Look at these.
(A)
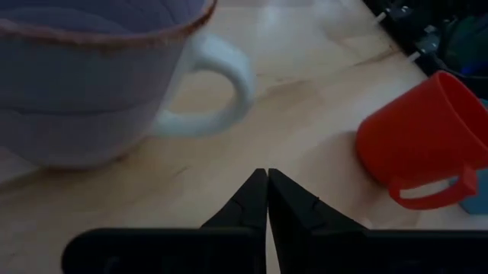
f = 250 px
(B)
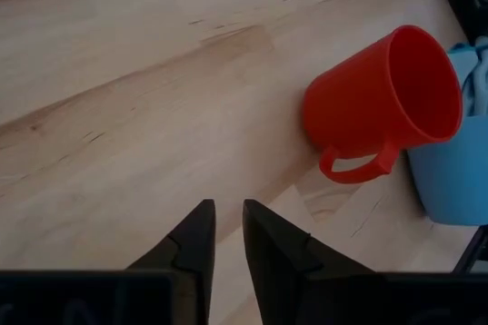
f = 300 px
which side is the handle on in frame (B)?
right
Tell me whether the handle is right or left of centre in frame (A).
right
